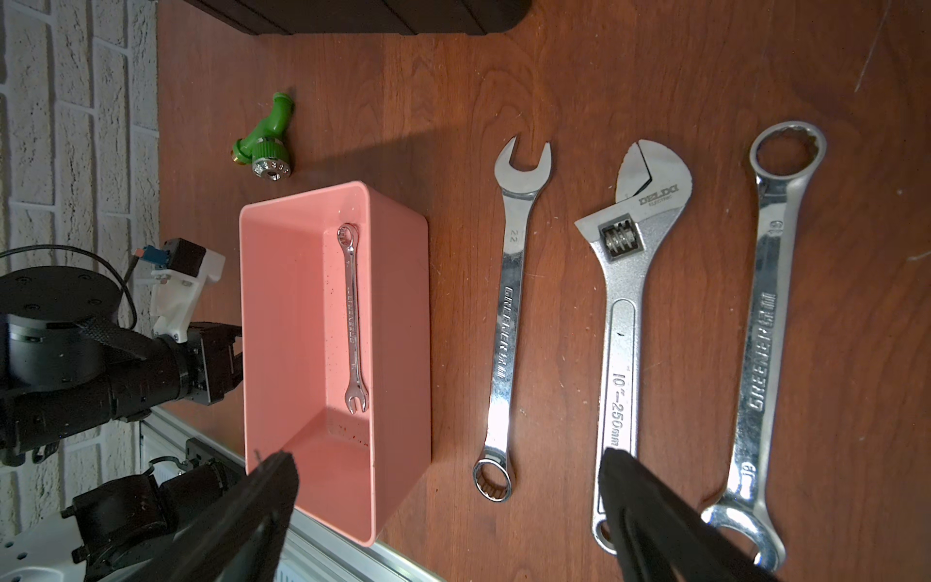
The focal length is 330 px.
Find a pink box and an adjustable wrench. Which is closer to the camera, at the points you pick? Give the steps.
Pink box: at (347, 490), depth ≈ 27.3 cm
Adjustable wrench: at (625, 231), depth ≈ 20.0 cm
Depths: 20.0 < 27.3
Answer: adjustable wrench
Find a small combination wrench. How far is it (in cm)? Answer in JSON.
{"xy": [347, 235], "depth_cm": 33.3}
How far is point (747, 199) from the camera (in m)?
0.179
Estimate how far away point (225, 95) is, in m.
0.448
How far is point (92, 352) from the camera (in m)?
0.247
